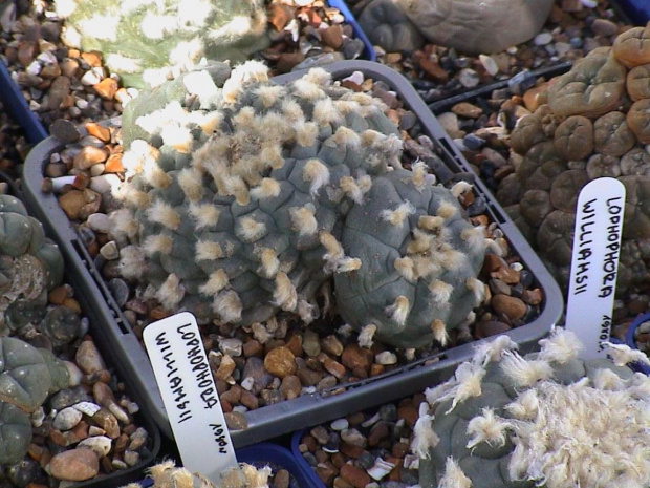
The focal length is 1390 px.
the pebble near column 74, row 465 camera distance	36 centimeters.
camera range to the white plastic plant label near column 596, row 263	38 centimeters.
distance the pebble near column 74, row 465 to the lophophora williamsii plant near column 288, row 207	9 centimeters.
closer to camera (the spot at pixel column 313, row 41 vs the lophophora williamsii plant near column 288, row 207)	The lophophora williamsii plant near column 288, row 207.
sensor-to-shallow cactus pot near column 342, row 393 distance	38 centimeters.
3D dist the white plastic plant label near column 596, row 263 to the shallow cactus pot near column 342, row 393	8 centimeters.
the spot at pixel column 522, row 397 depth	33 centimeters.
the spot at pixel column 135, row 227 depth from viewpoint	39 centimeters.
